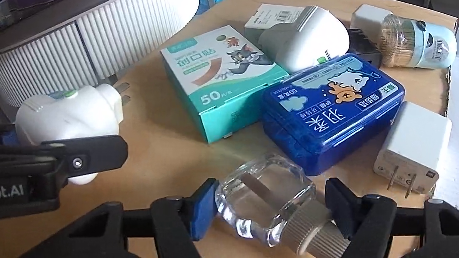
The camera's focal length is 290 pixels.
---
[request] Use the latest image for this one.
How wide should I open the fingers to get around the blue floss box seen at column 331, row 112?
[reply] 60 mm
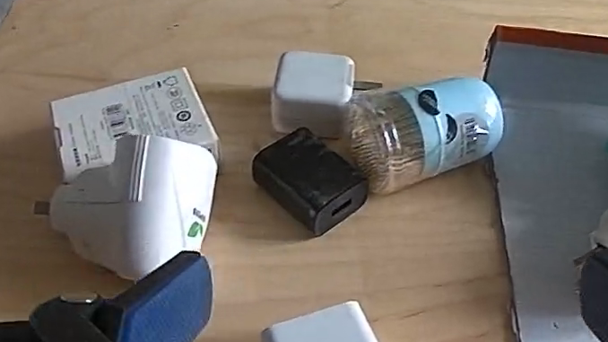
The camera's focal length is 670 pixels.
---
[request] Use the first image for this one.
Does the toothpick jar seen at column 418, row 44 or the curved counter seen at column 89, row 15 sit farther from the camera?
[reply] the curved counter
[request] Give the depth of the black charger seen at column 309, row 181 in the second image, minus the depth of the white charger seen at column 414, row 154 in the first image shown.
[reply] 146 mm
